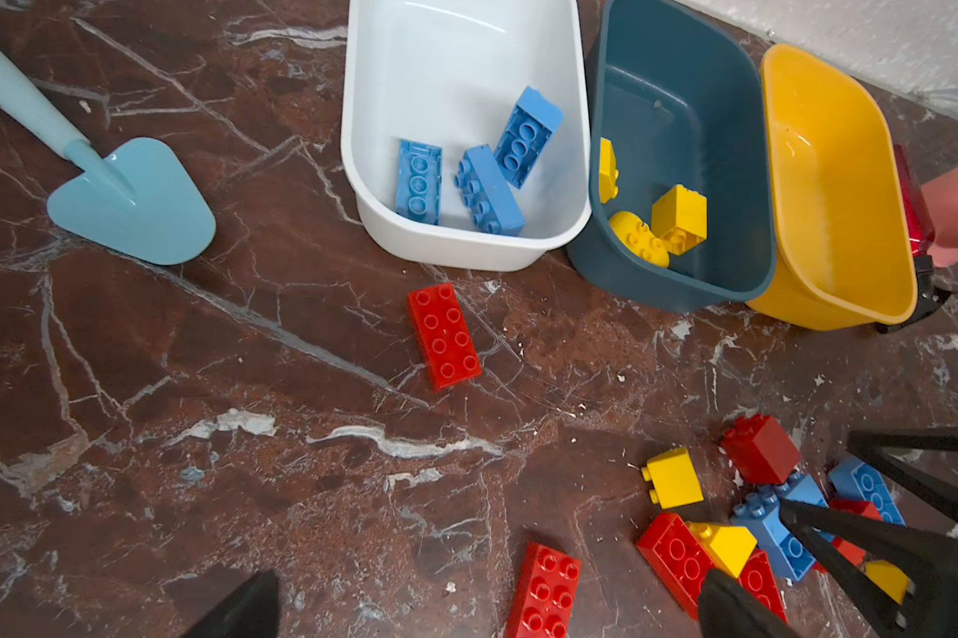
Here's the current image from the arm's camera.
In this picture, the white plastic tub seen at (455, 44) is positioned, with respect to the pale blue plastic trowel, to the right.
Sliding the pale blue plastic trowel over to the red eight-stud brick seen at (540, 610) would move it in the image in this vertical direction: down.
Horizontal direction the red eight-stud brick seen at (540, 610) must be moved in the image to align with the gripper: left.
In this shot, the vertical image direction of the white plastic tub seen at (455, 44) with respect to the red eight-stud brick seen at (540, 610) is up.
